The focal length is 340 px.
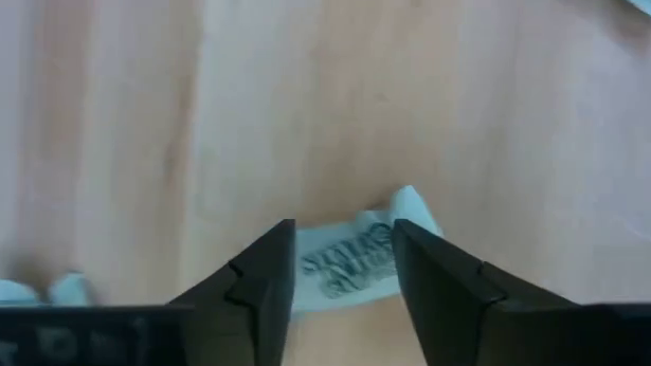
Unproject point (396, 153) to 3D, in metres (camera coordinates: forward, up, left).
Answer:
(0.119, 0.010, -0.024)

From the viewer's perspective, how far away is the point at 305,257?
4.52 inches

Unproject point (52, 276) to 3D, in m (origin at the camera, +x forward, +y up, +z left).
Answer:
(0.131, -0.036, 0.106)

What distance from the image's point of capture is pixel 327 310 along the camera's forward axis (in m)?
0.122

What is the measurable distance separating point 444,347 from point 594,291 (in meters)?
0.072

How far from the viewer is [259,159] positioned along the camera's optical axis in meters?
0.123

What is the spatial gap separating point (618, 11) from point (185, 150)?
0.153m

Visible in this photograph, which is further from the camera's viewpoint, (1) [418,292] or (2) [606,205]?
(2) [606,205]

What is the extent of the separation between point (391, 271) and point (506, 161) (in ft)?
0.174

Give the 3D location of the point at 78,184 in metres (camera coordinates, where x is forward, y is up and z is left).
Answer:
(0.130, -0.001, 0.095)

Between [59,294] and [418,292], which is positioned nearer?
[418,292]

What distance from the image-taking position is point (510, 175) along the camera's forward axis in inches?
4.54

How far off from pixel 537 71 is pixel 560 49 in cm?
1.0

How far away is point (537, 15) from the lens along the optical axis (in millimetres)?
114

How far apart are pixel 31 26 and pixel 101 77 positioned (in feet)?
0.119

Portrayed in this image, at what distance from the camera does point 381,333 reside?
0.395 feet

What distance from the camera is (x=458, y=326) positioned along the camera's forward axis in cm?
7.0

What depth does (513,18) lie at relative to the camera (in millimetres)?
115

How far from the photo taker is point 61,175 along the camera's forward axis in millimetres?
130

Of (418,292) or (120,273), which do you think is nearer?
(418,292)

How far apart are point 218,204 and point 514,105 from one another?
108 millimetres
